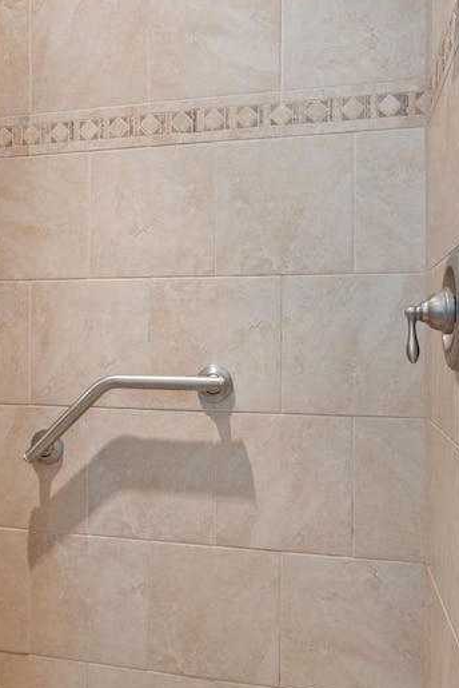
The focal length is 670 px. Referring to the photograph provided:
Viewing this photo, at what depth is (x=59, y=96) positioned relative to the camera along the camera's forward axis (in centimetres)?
153

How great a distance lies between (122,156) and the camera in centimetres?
149

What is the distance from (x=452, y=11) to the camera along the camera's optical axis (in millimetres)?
1081

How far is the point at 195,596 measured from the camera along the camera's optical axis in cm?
143

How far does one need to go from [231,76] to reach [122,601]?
1.16 meters

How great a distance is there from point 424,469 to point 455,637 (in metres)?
0.40

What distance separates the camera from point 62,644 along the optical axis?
4.89 ft

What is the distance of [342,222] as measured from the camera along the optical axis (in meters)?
1.39

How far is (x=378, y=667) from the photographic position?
1.35 metres

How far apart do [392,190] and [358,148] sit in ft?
0.36

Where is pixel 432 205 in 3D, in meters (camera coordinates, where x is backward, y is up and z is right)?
(-1.28, 0.25, 0.37)

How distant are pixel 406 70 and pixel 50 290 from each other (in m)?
0.88

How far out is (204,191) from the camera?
1.45 m

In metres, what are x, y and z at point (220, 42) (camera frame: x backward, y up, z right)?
(-1.46, 0.64, -0.02)

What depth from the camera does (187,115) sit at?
146 centimetres

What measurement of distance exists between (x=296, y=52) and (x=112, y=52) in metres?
0.41

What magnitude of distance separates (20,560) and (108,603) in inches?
9.2

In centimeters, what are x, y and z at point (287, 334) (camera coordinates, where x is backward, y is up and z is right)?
(-141, 2, 12)
